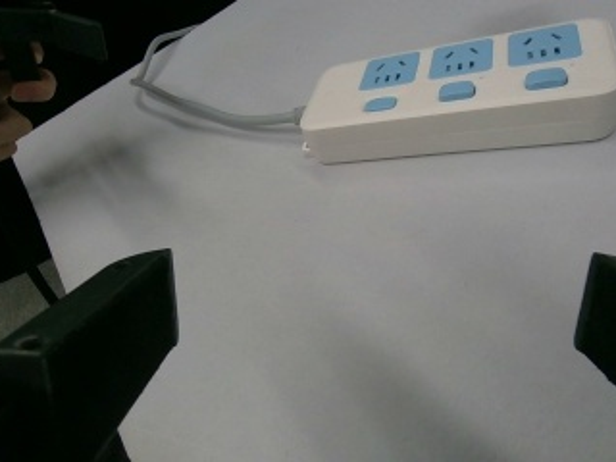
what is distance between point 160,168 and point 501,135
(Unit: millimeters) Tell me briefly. roughly 248 mm
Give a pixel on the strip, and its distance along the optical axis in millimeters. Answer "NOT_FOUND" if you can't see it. 472,87, 202 mm
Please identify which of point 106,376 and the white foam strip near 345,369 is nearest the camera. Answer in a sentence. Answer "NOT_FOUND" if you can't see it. NOT_FOUND
